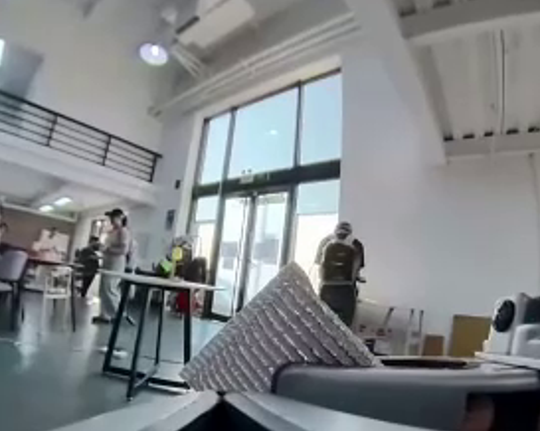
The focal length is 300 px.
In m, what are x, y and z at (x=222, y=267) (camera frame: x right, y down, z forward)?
(-0.798, 0.891, 4.945)

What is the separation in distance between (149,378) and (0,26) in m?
5.998

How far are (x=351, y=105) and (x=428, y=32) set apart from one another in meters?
2.456

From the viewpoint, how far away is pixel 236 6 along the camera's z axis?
13.661 feet

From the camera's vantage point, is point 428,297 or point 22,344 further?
point 428,297

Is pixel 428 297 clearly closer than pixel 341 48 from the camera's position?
Yes

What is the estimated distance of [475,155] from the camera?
3.032 m

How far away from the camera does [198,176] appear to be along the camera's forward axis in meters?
5.798

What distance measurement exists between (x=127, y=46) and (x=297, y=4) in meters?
3.504

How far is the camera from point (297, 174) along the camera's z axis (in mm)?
4547

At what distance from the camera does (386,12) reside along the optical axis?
1496mm

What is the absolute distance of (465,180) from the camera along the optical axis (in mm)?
3097

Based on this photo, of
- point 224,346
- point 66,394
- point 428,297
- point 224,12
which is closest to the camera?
point 224,346

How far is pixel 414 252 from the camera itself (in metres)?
3.205

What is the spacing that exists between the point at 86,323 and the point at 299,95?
4.596 metres

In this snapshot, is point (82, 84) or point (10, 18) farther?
point (82, 84)

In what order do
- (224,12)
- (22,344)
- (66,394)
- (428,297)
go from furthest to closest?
(224,12), (428,297), (22,344), (66,394)

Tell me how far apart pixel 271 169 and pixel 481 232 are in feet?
10.100

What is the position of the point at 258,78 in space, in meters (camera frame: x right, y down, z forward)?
(-0.163, -2.415, 5.033)

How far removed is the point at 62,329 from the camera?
7.904 ft

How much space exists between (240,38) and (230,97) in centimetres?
111.5

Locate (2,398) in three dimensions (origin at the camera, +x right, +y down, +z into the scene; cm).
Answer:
(-133.3, 92.9, 97.9)

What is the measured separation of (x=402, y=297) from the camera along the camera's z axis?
3.127m
